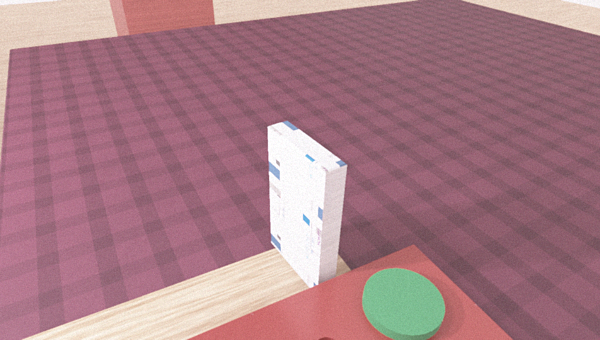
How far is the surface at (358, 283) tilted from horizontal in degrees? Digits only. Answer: 0
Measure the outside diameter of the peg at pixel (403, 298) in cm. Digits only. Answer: 4.6
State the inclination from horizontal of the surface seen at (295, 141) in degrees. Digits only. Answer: 1
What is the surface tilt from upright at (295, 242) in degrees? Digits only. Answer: 0
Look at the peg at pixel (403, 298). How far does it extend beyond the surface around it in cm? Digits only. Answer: 0.6
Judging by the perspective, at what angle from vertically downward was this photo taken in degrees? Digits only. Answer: 55
